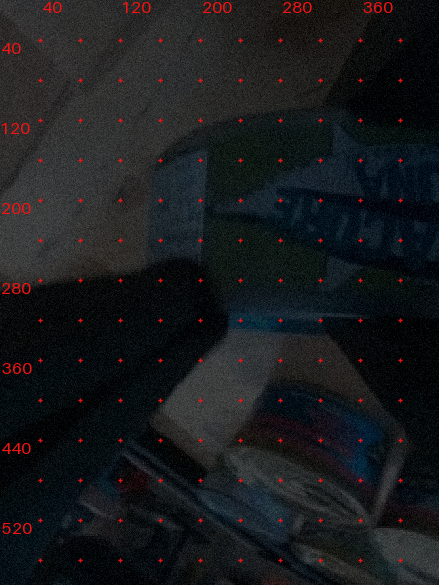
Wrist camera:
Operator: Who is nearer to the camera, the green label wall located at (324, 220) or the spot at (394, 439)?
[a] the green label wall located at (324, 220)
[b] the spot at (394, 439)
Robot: a
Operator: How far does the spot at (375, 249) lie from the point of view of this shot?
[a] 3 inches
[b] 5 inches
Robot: a
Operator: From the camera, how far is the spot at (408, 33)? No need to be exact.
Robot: 3 inches
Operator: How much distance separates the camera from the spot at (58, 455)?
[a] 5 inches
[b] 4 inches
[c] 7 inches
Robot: b
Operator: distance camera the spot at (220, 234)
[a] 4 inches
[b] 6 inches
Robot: a
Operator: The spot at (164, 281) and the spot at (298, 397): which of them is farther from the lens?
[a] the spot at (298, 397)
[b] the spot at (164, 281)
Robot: a
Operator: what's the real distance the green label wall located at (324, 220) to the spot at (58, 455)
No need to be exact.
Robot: 2 inches
